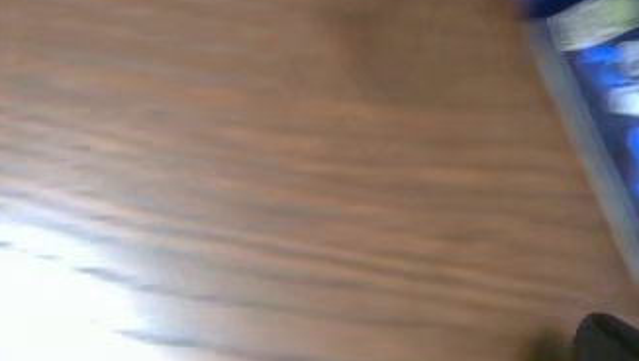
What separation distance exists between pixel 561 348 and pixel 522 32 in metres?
0.098

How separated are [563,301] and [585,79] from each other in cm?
7.1

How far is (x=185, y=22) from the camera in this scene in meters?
0.183

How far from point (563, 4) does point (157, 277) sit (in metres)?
0.141

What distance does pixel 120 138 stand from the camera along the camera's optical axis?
190mm

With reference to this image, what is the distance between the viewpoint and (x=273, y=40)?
7.30 inches

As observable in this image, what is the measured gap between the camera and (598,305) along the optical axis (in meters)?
0.204

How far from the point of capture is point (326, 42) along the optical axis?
0.610ft

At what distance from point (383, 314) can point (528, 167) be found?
63 millimetres

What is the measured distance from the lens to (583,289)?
203 mm

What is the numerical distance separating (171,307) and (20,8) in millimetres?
102

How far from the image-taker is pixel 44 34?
18.3 cm

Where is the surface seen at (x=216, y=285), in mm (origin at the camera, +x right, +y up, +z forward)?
(-32, -33, 200)

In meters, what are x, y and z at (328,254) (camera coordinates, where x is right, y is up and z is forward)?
(0.002, -0.022, 0.199)

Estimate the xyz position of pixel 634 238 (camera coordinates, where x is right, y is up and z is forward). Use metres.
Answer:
(0.090, -0.016, 0.192)

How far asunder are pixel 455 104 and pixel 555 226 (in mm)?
48

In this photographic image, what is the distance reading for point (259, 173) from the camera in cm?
19.3

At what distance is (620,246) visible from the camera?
0.201 m

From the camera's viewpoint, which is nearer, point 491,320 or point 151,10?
point 151,10
